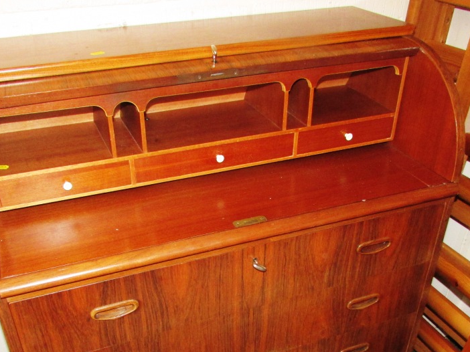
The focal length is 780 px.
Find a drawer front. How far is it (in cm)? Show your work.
Position in the image: (231, 291)
Edges: (21, 338), (432, 244)
Apparent size = √((432 − 21)² + (338 − 244)²) = 422 px
Physical size ≈ 79.4 cm
Distance from the camera = focal length × physical size / apparent size = 780 × 79.4 / 422 = 146.8 cm
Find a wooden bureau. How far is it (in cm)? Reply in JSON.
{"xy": [201, 212], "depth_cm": 143.9}
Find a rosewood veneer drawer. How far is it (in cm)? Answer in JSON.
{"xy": [219, 342], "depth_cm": 153.2}
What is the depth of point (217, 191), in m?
1.496
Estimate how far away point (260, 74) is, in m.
1.441
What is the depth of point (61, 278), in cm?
130.6
